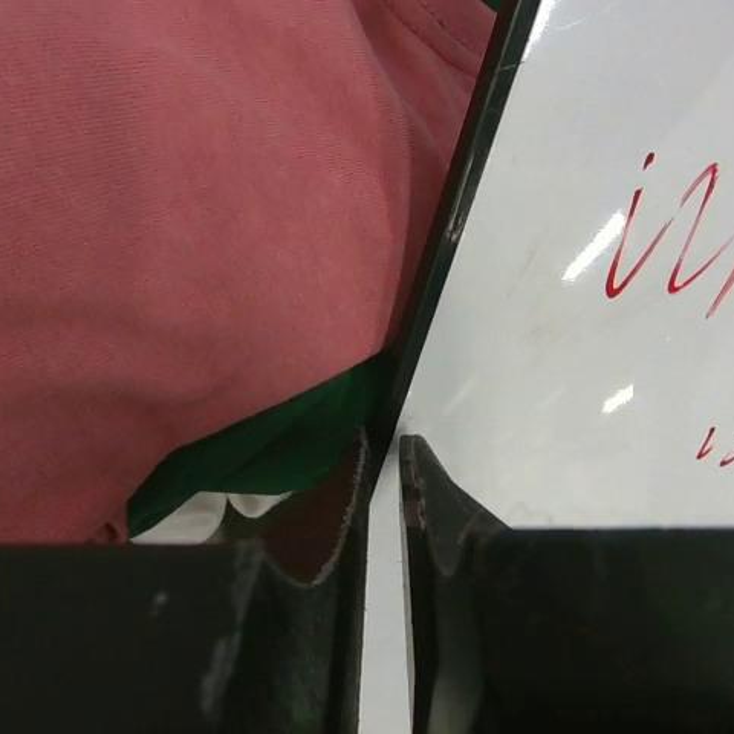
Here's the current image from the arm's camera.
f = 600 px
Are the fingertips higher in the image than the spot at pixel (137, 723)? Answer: Yes.
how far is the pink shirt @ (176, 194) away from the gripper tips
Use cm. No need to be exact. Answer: Looks like 8 centimetres.
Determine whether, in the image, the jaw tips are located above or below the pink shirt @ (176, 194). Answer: In the image, the jaw tips are below the pink shirt @ (176, 194).
